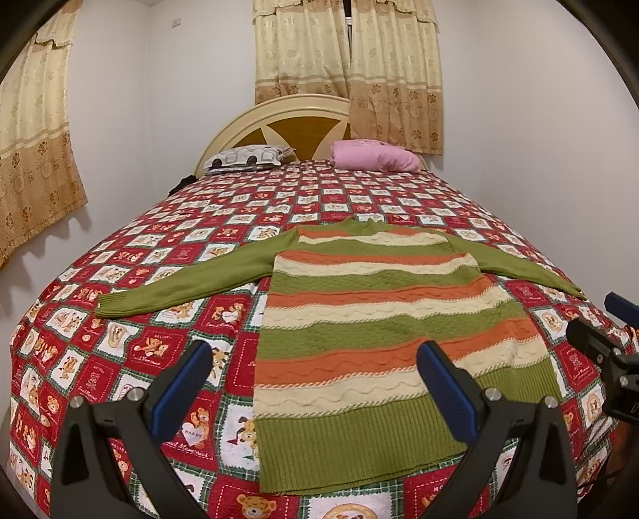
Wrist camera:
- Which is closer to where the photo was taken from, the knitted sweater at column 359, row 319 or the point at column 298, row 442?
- The nearer one is the point at column 298, row 442.
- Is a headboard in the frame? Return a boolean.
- True
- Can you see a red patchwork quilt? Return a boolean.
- True
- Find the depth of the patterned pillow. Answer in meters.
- Estimated at 1.49 metres.
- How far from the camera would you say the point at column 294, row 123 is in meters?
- Estimated at 1.64 metres.
